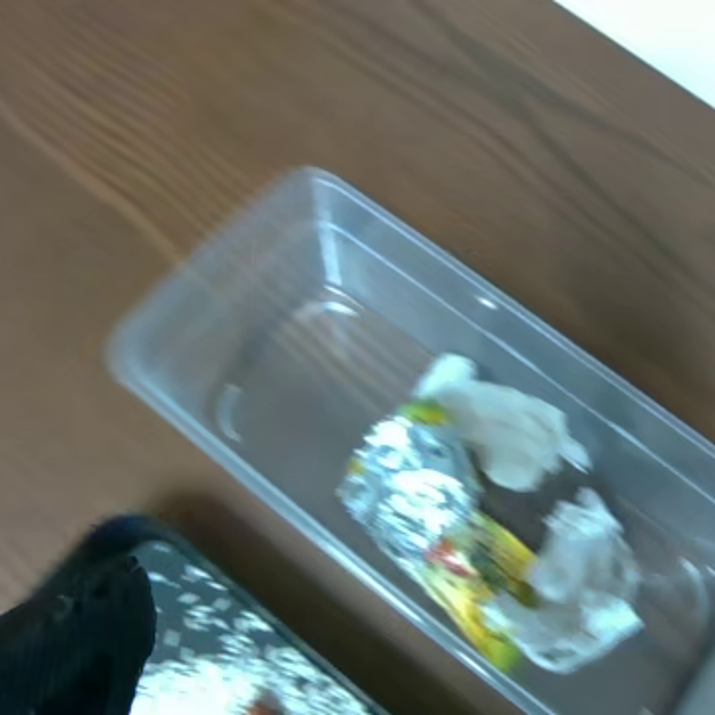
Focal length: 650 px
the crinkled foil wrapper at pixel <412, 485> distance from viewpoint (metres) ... 0.31
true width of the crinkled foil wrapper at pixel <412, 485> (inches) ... 3
